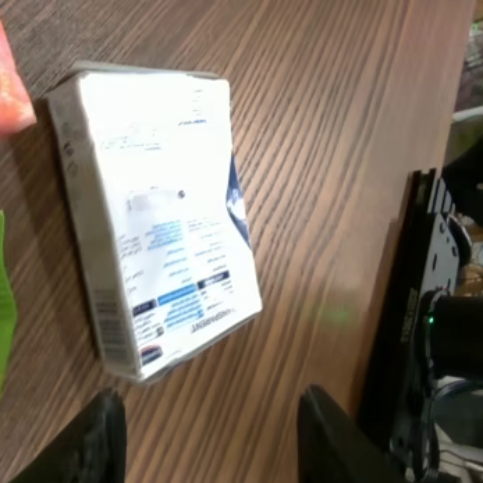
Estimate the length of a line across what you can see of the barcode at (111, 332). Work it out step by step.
Actual size ≈ 2.8 cm
Edge pixels: (101, 292), (119, 363)
Size in the image = √((119 − 101)² + (363 − 292)²) = 73 px
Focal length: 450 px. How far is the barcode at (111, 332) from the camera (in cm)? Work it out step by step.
Depth = focal length × actual size ÷ size in the image = 450 × 2.8 ÷ 73 = 17.3 cm
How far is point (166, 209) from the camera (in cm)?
17.7
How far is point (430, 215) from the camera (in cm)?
37.3
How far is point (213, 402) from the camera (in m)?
0.223
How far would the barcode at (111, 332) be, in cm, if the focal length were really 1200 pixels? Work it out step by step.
Depth = focal length × actual size ÷ size in the image = 1200 × 2.8 ÷ 73 = 46.0 cm
